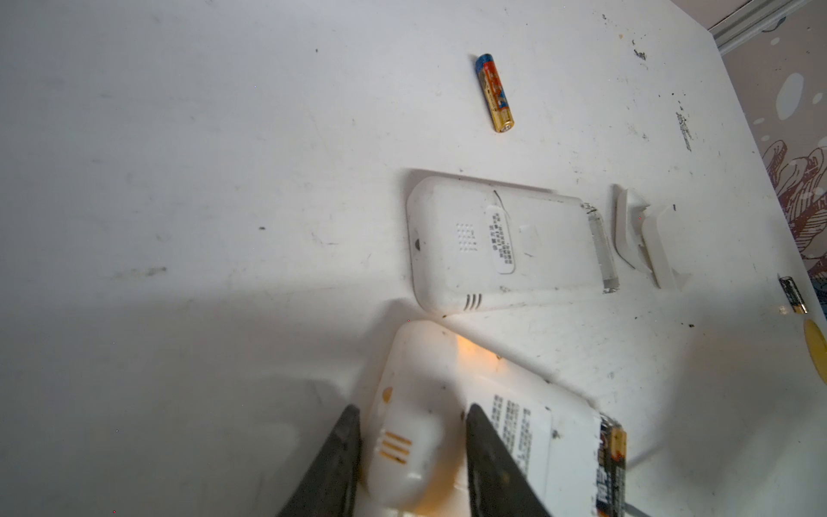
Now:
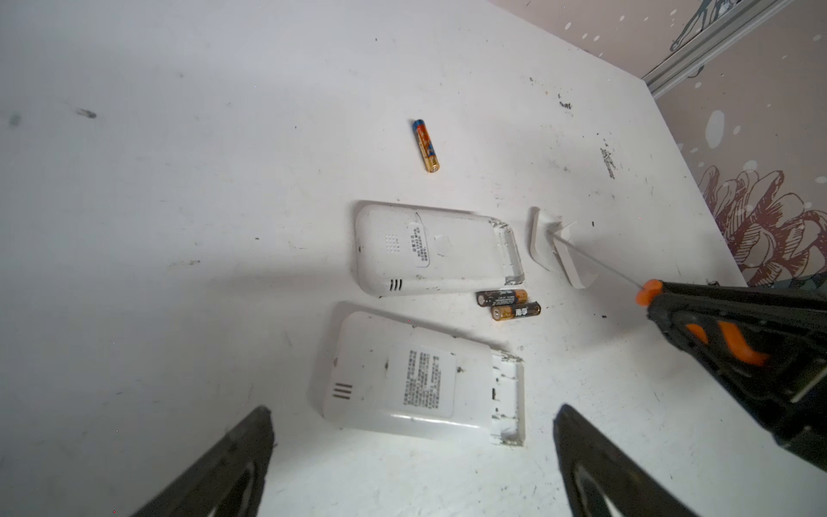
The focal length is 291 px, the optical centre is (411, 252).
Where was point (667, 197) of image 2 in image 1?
[738, 176]
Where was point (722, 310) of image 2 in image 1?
moved
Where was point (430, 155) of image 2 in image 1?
[502, 107]
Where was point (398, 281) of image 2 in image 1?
[477, 296]
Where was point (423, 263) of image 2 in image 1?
[507, 267]
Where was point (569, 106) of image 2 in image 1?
[643, 56]
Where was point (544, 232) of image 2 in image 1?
[630, 219]
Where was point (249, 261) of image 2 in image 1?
[251, 267]
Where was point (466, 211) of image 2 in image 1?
[542, 189]
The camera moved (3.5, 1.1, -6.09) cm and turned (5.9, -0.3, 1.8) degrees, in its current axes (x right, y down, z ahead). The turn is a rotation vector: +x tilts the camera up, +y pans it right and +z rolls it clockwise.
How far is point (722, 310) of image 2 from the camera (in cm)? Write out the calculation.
In image 1: it moved, so can't triangulate
Depth by eye ≈ 17.2 cm
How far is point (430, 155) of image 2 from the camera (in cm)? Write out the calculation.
In image 1: (502, 107)
Lens distortion: small, but non-square pixels can throw off triangulation
Depth by eye ≈ 23.1 cm
